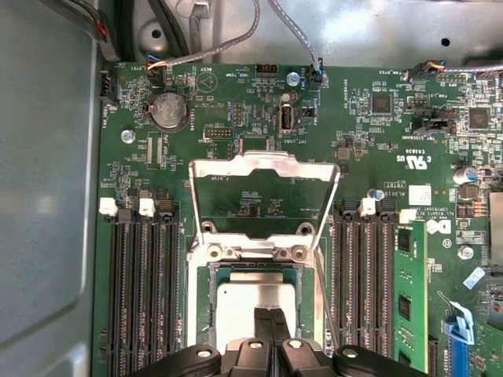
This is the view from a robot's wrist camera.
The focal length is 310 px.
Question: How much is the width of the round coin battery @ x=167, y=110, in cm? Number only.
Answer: 2.1

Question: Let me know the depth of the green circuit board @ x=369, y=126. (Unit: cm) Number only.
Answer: 18.0

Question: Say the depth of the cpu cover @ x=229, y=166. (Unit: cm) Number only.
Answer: 12.4

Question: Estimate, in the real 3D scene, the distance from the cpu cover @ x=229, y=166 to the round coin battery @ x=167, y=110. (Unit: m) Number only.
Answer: 0.072

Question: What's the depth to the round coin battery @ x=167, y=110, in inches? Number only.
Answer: 6.8

